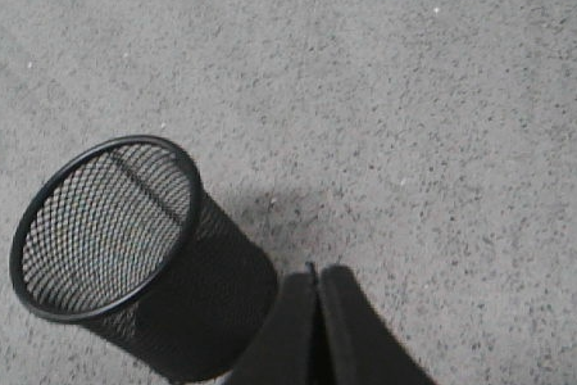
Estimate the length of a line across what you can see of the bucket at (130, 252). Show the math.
Actual size ≈ 8.1 cm
Edge pixels: (107, 341), (194, 166)
Apparent size = √((194 - 107)² + (341 - 166)²) = 195 px
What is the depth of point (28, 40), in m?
0.547
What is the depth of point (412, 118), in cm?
36.4
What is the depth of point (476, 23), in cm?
39.0
